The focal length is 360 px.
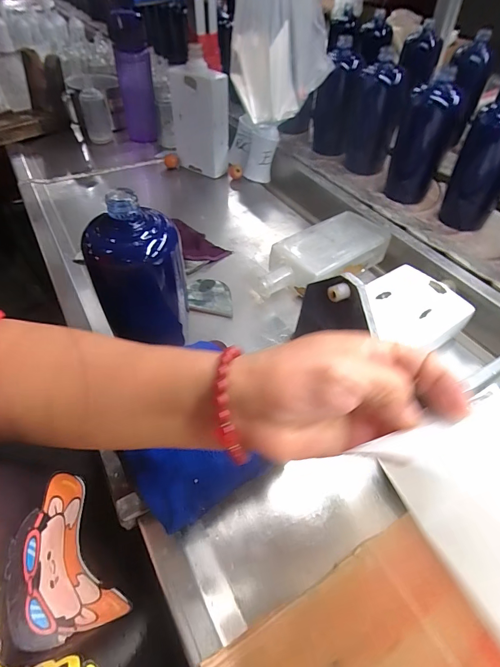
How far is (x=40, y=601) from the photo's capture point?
217mm

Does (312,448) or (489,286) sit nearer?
(312,448)

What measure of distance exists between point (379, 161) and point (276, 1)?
1.089 ft

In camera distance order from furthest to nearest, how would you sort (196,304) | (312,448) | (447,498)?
(196,304) → (447,498) → (312,448)

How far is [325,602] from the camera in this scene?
26.3cm

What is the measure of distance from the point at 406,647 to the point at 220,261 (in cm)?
47.1

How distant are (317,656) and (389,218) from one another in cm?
57.2

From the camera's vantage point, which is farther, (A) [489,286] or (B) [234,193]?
(B) [234,193]

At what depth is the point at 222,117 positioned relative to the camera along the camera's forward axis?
67.0 centimetres

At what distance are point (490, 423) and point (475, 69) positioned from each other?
2.412ft

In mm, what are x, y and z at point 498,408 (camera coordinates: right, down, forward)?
(266, 81, 385)

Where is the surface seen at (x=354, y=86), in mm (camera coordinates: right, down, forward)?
(196, -465, 677)

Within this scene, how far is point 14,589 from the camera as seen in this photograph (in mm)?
194

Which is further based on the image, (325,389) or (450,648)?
(450,648)

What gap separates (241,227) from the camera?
0.625 m

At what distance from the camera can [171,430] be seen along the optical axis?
0.710ft

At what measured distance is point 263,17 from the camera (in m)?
0.486

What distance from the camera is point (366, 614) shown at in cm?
26.0

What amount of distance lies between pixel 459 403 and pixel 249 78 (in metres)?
0.538

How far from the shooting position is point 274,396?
18.7 cm

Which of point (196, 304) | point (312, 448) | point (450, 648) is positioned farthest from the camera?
point (196, 304)

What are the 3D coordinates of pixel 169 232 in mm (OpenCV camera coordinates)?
(-71, -90, 320)

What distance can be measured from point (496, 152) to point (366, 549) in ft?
1.798
